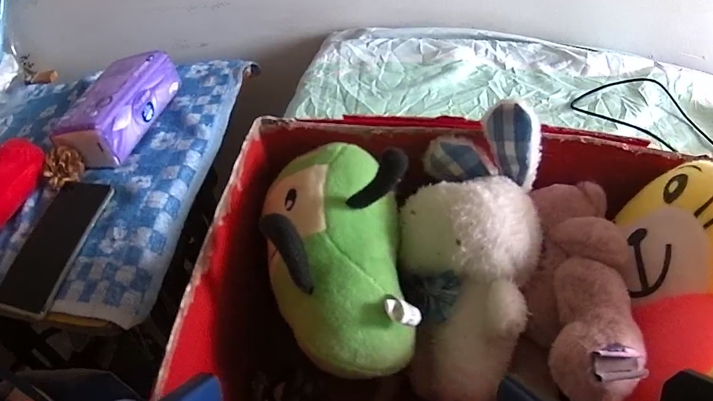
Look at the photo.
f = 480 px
Q: Moving from the green doll near column 327, row 221 to the white bunny near column 472, row 233, does the horizontal pixel coordinate increase?
A: yes
Q: A mislabeled point sits on the green doll near column 327, row 221 although it was supposed to mark the white bunny near column 472, row 233. Is the mistake an offset to the left or right?
A: left
